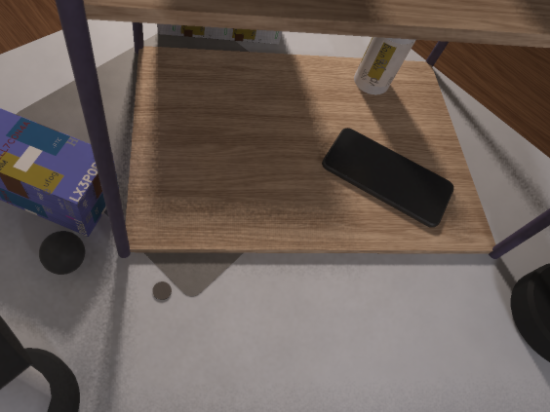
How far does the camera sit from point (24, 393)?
299mm

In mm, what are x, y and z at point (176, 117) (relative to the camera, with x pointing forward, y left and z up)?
(559, 122, 109)

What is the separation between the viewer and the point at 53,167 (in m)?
0.426

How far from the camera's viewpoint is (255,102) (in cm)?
59.5

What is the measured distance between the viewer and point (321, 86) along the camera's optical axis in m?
0.631

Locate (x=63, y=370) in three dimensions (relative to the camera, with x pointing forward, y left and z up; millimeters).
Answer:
(376, 177, -139)

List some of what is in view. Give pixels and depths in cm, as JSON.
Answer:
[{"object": "coin", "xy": [162, 290], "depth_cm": 45.9}, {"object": "phone", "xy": [389, 176], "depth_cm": 56.6}, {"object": "ball", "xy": [61, 252], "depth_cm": 41.7}, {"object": "box", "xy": [35, 170], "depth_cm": 42.0}]

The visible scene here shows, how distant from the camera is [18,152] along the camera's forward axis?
1.397 feet

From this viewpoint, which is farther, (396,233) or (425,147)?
(425,147)

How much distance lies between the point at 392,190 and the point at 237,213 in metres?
0.186

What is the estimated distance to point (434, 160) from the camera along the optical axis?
60.3cm

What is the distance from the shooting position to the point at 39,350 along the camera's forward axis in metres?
0.381

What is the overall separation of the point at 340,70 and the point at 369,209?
22.1 cm

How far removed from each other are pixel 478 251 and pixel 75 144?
45.5cm

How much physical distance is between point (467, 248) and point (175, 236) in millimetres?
328

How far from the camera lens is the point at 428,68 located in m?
0.688

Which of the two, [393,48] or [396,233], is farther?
[393,48]

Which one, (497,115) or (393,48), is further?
(497,115)
